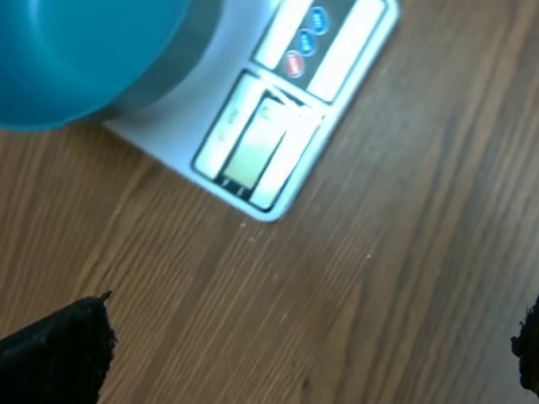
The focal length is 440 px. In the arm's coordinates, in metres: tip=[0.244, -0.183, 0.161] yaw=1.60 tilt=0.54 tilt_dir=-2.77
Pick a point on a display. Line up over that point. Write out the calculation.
Display: at (258, 147)
Spot straight below the gripper: (378, 239)
Offset right in the picture ≈ -0.069 m
Offset up in the picture ≈ 0.054 m
Picture right, in the arm's axes = (cos(yaw), sin(yaw)) = (cos(1.60), sin(1.60)) = (-0.029, 1.000)
Picture up, in the arm's axes = (-sin(yaw), cos(yaw)) = (-1.000, -0.029)
Move = offset right × picture right + offset up × picture up = -0.069 × (-0.029, 1.000) + 0.054 × (-1.000, -0.029) = (-0.052, -0.071) m
New position = tip + move = (0.244, -0.183) + (-0.052, -0.071) = (0.192, -0.254) m
Length of the move = √((-0.052)² + (-0.071)²) = 0.088 m
Already lined up (within 0.02 m)? 0.088 ≥ 0.02, so no
